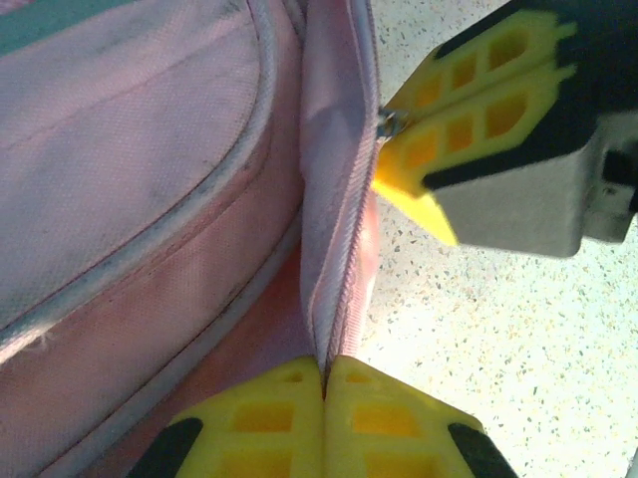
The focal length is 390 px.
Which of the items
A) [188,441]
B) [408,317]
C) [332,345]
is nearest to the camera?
[188,441]

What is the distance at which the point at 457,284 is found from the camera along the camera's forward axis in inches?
9.12

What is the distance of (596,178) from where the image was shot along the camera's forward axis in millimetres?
89

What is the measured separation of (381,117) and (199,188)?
0.057 meters

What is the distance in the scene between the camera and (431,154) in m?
0.102

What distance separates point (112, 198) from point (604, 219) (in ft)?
0.397

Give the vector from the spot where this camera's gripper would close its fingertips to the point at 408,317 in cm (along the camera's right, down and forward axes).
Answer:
(4.9, 1.0, 12.4)

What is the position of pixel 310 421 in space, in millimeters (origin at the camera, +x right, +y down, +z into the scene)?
(-1, 30, 63)

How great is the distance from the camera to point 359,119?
0.097m

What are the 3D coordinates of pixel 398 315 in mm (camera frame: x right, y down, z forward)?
(44, 42, 215)

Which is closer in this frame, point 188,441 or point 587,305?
point 188,441

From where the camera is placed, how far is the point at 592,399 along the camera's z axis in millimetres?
258

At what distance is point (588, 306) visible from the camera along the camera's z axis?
0.268m

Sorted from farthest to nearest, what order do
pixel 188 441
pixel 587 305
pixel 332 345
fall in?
pixel 587 305
pixel 332 345
pixel 188 441

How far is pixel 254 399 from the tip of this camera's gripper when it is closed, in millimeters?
26

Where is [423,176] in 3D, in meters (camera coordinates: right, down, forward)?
(0.027, -0.016, 0.101)

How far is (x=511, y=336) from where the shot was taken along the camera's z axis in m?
0.241

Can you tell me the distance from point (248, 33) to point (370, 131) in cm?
4.2

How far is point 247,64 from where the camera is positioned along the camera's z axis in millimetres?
100

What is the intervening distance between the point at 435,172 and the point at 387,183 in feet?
0.055

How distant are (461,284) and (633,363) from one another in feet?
0.527

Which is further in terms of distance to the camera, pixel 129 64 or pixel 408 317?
pixel 408 317

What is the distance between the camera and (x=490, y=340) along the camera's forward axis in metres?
0.235

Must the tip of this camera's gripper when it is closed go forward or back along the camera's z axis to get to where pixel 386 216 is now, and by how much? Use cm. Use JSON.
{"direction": "forward", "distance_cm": 12.7}

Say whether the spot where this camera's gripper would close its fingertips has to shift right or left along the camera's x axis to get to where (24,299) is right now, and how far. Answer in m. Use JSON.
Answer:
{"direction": "left", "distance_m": 0.060}

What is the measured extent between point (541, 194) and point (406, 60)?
0.606 ft
